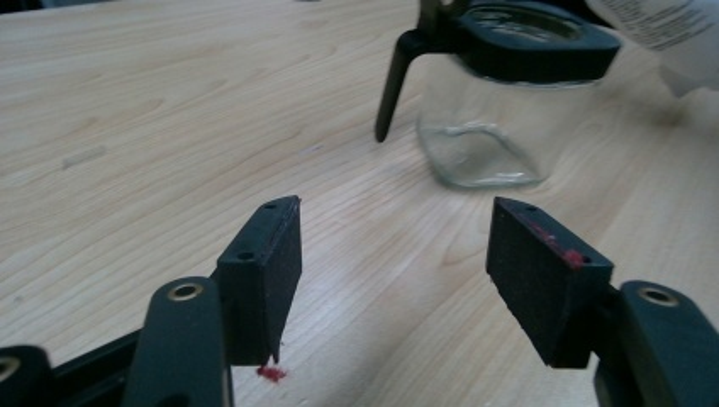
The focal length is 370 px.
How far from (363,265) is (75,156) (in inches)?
6.87

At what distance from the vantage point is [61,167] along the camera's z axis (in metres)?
0.198

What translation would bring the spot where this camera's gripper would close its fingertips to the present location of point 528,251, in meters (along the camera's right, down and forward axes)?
(0.028, 0.003, -0.032)

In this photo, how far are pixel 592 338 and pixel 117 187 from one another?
21.1cm

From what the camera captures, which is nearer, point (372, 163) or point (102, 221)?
point (102, 221)

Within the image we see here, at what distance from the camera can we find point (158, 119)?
0.238 metres

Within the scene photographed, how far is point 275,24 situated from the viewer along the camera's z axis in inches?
15.11

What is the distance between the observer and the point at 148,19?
368mm

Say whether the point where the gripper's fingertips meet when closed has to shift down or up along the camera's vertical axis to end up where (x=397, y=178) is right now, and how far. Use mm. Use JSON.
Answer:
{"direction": "up", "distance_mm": 22}

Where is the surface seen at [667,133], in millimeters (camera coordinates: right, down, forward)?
(235, -54, 279)

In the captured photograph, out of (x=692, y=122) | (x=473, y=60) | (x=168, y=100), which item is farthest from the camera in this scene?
(x=692, y=122)

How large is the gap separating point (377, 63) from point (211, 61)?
143mm

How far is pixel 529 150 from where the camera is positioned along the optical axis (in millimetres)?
235

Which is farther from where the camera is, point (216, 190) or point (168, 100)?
point (168, 100)

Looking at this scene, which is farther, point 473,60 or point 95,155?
point 95,155

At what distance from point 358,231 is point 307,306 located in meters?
0.047

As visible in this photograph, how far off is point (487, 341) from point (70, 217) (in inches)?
7.69

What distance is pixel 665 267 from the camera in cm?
17.9

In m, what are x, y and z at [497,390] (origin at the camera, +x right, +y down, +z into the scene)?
(0.049, 0.067, 0.130)

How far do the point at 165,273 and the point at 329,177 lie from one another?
96mm

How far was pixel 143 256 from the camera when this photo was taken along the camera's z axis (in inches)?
6.30

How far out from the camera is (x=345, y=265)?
0.165 meters

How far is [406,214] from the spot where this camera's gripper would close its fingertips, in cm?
8.0

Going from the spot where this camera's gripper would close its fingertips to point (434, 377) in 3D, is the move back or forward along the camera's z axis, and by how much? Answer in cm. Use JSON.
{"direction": "forward", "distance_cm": 1.9}

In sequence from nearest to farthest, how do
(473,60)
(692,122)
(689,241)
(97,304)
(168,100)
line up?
(97,304)
(473,60)
(689,241)
(168,100)
(692,122)

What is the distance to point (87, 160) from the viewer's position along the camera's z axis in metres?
0.204

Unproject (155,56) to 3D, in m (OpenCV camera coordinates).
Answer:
(-0.171, -0.123, 0.305)
